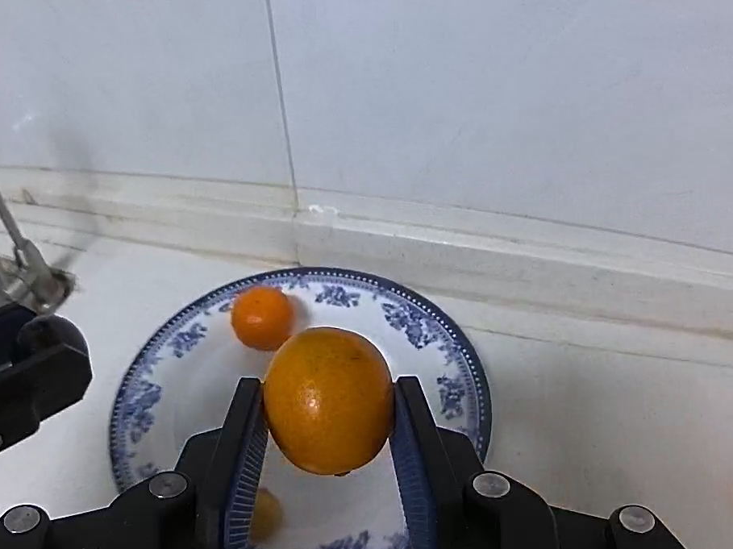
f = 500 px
- Before I do anything, I need to know how wide the small orange seen at [260, 313] is. I need it in mm.
- 39mm.
- Can you tell me whether the faucet seen at [35, 276] or the small orange seen at [260, 313] is closer to the camera?
- The small orange.
